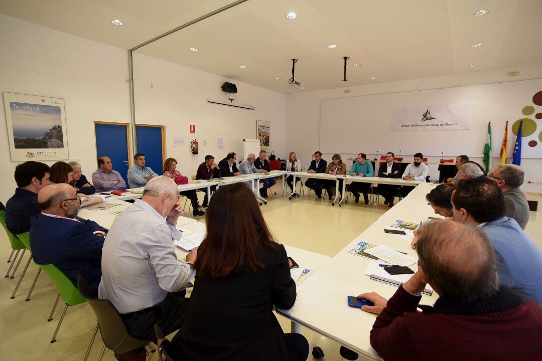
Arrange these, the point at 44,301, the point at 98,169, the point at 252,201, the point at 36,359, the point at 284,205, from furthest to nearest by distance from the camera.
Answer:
the point at 284,205
the point at 98,169
the point at 44,301
the point at 36,359
the point at 252,201

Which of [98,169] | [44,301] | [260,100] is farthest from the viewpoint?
[260,100]

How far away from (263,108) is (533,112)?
7917 mm

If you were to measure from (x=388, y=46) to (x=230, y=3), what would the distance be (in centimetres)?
354

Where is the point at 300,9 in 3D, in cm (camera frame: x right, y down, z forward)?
(46, -265, 407)

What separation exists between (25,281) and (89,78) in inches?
164

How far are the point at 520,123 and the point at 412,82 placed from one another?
121 inches

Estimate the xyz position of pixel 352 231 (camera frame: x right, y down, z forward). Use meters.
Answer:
(1.36, 0.85, 4.40)

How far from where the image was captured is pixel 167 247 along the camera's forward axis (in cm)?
142

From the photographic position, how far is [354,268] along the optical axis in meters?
1.66

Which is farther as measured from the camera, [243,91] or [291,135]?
[291,135]

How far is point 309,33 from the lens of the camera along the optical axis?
16.2 feet

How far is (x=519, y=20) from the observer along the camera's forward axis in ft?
14.5

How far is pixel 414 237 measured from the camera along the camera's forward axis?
81.3 inches

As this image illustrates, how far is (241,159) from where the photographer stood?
916 centimetres

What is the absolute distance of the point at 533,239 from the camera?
3.20m

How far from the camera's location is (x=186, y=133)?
7309 millimetres

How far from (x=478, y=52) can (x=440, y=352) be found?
24.7ft

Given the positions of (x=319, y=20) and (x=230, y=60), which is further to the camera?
(x=230, y=60)

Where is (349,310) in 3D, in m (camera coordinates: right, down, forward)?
(0.37, 0.62, 1.25)

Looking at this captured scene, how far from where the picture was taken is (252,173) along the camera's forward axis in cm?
679

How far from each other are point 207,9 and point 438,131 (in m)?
7.63

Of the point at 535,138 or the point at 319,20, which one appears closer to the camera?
the point at 319,20
